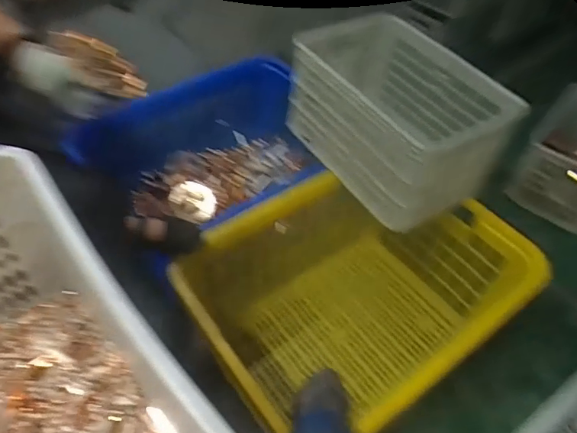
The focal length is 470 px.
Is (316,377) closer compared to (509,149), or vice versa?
(316,377)

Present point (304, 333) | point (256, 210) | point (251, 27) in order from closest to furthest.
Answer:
point (256, 210) < point (304, 333) < point (251, 27)

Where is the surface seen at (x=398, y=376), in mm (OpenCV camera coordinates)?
(316, 463, 1351)

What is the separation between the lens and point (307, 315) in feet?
4.88

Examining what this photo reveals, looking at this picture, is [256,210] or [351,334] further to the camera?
[351,334]

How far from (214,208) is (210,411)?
110.5 cm

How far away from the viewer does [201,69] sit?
1555 millimetres

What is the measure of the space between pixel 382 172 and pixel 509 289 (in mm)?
395

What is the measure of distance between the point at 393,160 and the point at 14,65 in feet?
2.36

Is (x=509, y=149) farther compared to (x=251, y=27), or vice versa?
(x=251, y=27)

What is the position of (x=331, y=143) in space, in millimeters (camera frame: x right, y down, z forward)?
(113, -190, 1225)

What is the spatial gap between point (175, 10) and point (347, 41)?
22.64 inches

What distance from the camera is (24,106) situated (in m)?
1.06

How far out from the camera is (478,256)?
4.085 ft

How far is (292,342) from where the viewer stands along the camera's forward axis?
1.43 m

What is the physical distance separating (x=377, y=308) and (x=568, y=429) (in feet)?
1.91

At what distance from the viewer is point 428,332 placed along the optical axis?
56.38 inches

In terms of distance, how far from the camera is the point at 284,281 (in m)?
1.47

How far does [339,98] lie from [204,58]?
2.121ft

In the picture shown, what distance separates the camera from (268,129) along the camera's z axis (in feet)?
5.69

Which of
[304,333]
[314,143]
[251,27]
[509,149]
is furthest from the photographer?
[251,27]

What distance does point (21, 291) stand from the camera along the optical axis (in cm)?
67.6

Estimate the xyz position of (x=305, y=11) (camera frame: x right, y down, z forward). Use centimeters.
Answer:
(9.1, -108.4, 247.1)
